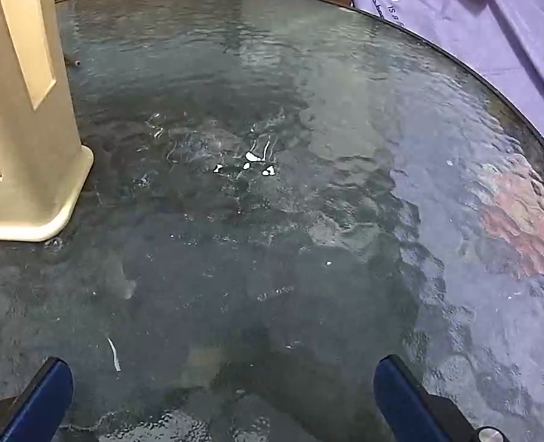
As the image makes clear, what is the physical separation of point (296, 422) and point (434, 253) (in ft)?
0.32

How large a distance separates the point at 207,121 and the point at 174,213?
0.07 m

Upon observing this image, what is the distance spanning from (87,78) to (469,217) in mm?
273

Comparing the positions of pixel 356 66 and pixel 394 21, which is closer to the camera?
pixel 356 66

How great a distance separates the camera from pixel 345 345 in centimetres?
12.5

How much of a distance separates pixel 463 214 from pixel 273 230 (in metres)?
0.10

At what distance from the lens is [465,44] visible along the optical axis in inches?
18.47

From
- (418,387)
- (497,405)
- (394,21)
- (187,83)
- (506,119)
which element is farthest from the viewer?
(394,21)

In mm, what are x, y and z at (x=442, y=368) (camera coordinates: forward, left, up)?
(122, -67, -54)

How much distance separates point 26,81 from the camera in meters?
0.11

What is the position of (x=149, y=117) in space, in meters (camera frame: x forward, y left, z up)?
(0.206, 0.071, 0.063)

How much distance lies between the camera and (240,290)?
136 millimetres

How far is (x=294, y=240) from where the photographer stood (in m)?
0.15

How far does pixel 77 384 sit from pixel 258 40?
298 millimetres

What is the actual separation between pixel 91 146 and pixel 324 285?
0.14 m

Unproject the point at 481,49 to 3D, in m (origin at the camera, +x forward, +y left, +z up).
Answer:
(0.457, -0.328, 0.266)

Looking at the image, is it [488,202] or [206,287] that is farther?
[488,202]

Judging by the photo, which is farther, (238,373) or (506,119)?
(506,119)

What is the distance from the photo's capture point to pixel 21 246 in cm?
13.7

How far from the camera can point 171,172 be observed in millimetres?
175

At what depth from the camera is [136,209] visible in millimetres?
157

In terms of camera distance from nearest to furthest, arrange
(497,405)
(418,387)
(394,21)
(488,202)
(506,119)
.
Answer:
(418,387) → (497,405) → (488,202) → (506,119) → (394,21)

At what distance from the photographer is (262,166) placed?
0.18 m
